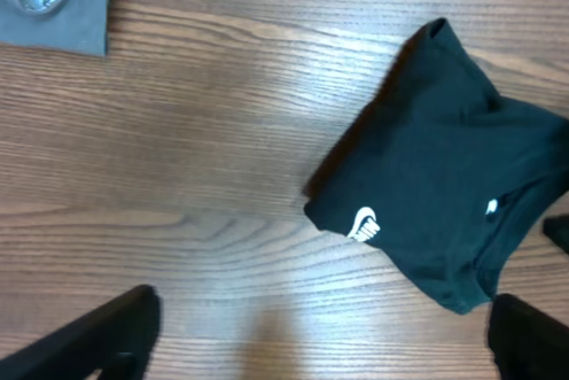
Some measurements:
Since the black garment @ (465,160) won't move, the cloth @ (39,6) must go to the right in the image to meet it.
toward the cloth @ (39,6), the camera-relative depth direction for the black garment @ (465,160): closer
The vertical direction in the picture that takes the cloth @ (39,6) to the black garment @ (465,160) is down.
